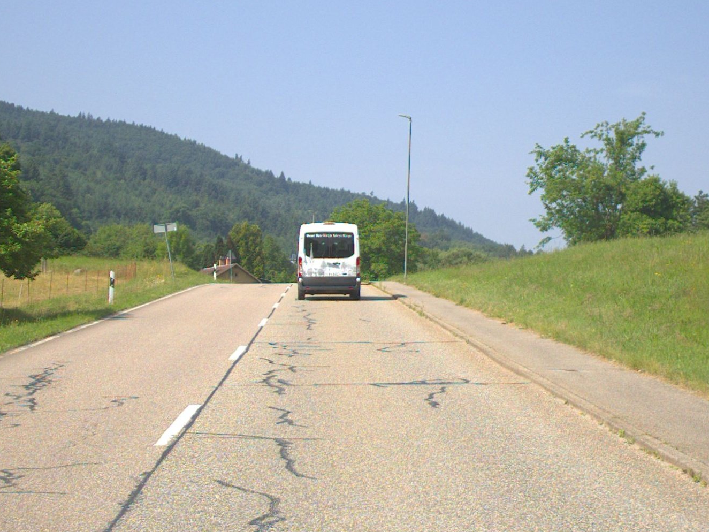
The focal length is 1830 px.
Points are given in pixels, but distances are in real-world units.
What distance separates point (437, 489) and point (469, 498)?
1.74ft

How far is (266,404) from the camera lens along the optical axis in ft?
62.8

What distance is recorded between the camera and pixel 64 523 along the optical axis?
10.7 metres

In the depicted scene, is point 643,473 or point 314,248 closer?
point 643,473

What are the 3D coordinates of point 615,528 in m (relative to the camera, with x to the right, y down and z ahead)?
(1.50, 1.50, 10.57)

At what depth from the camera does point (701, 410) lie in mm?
17852

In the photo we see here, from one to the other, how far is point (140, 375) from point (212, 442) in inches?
348

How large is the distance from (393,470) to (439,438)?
7.75 feet

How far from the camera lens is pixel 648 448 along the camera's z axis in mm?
14812

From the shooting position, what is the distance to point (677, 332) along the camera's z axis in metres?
26.8

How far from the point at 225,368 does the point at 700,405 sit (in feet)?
27.1

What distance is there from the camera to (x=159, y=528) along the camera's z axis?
10.3 metres

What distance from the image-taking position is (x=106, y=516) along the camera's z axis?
429 inches

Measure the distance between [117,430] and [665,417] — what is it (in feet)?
16.6

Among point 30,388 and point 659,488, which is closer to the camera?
point 659,488

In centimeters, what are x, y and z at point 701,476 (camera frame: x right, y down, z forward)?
(239, 144, 1259)

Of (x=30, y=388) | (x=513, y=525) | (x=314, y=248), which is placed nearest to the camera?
(x=513, y=525)

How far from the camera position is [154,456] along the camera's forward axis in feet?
46.6

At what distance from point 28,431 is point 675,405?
6.50 m

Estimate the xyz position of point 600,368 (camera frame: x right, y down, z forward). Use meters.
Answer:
(3.24, 1.34, 24.09)

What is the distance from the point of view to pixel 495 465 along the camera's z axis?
45.0ft

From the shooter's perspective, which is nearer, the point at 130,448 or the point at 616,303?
the point at 130,448

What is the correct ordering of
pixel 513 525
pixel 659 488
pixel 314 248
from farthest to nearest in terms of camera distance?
1. pixel 314 248
2. pixel 659 488
3. pixel 513 525
